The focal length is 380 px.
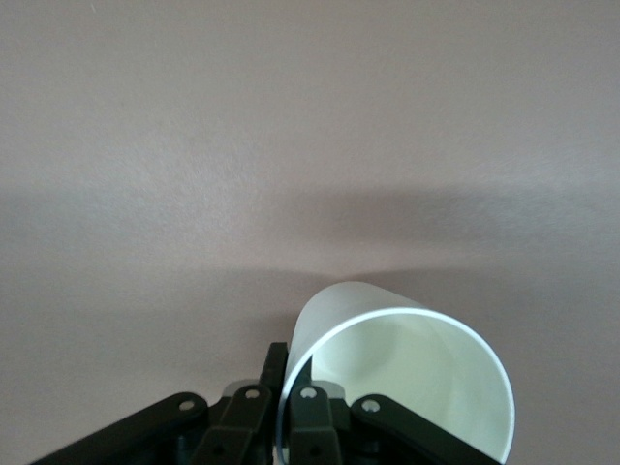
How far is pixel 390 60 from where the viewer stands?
212 mm

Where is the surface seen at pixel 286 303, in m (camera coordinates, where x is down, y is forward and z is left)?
(0.040, 0.223, 0.016)

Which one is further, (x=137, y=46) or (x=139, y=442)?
(x=137, y=46)

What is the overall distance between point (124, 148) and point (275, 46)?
10.5cm

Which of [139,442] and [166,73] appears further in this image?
[166,73]

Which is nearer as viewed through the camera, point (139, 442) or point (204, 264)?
point (139, 442)

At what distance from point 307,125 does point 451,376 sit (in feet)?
0.496

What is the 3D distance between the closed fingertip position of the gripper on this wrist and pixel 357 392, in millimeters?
68

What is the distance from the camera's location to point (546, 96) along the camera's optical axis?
0.214m

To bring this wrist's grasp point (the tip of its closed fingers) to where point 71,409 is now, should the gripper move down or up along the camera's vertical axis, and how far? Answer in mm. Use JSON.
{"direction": "down", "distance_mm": 44}

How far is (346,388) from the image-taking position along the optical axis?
0.218 meters

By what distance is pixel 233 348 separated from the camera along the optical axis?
8.88 inches

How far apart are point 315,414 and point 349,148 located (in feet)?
0.491

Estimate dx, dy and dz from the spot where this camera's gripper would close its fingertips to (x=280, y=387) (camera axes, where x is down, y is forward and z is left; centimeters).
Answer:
(-0.8, -3.0, 0.1)

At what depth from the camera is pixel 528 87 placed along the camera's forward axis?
0.699 feet

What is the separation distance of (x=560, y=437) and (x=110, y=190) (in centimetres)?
31.0

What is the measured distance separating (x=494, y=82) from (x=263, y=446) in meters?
0.217

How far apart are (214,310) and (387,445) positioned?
0.147 m

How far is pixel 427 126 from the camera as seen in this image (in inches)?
8.47

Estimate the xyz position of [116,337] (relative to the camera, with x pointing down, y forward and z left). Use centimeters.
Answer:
(6.1, 22.5, 11.9)

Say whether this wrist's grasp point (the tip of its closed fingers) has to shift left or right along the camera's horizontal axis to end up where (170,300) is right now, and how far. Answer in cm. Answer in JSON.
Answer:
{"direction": "left", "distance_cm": 7.4}

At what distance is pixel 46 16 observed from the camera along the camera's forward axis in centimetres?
21.1

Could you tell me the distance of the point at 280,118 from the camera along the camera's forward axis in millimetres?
215

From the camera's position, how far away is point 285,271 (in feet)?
0.728

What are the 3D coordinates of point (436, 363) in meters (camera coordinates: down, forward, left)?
(0.064, 0.187, -0.062)
